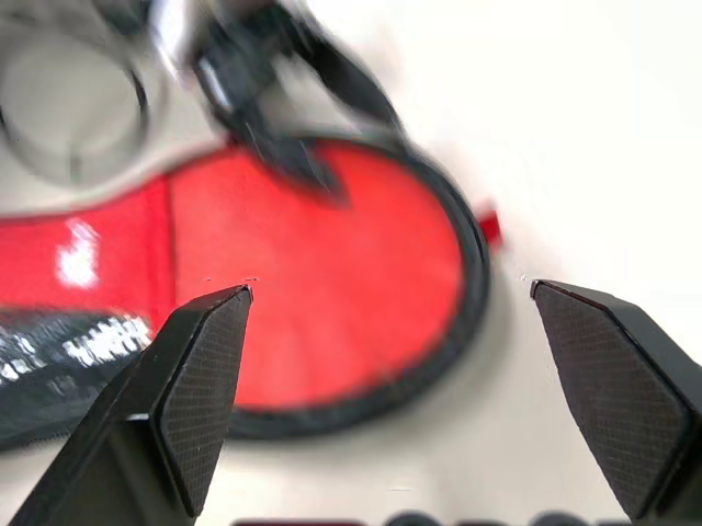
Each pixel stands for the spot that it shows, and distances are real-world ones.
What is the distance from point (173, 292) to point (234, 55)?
0.12 m

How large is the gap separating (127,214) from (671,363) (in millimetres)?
229

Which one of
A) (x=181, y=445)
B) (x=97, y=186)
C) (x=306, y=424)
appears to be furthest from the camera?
(x=97, y=186)

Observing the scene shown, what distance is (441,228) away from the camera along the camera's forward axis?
221 mm

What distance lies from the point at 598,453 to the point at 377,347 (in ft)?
0.39

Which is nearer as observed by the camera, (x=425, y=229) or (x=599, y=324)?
(x=599, y=324)

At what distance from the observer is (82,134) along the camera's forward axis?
273 mm

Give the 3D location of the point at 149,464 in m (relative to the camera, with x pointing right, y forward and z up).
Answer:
(-0.028, 0.060, -0.029)

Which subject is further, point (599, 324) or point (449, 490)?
point (449, 490)

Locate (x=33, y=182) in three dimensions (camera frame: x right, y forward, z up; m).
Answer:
(-0.188, 0.256, 0.047)

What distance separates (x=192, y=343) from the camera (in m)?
0.07

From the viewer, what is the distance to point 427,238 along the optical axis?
21.9cm

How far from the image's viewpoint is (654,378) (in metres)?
0.06

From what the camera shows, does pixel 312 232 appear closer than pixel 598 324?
No

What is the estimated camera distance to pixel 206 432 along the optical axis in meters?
0.07

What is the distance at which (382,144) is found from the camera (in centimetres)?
24.8

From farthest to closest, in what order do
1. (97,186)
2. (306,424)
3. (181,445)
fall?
1. (97,186)
2. (306,424)
3. (181,445)

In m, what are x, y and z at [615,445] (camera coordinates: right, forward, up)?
(0.045, 0.072, -0.031)

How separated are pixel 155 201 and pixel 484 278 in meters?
0.17

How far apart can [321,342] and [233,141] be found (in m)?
0.13

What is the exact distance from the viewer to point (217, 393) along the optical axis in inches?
3.08

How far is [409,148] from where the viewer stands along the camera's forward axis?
24.9 centimetres

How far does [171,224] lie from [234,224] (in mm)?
32
